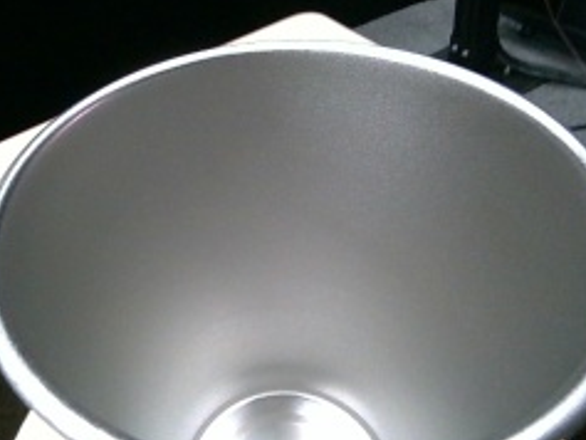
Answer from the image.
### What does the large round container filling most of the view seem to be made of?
It seems to be made of metal.

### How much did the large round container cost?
The photo can't tell us what the container cost.

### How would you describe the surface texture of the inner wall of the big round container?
smooth with a fine, matte grain

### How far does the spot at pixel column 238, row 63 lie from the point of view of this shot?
0.090 m.

